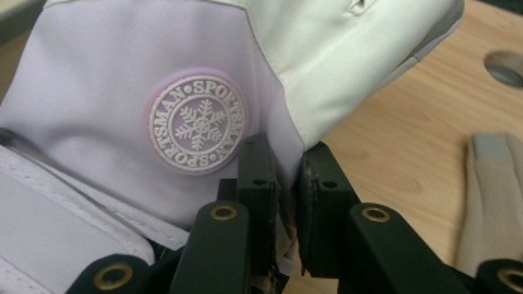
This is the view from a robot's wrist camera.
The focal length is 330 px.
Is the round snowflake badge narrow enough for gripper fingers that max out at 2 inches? Yes.
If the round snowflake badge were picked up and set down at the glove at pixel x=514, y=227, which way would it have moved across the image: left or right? Right.
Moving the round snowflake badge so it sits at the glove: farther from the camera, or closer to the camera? Farther.
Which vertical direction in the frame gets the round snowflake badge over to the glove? Down.
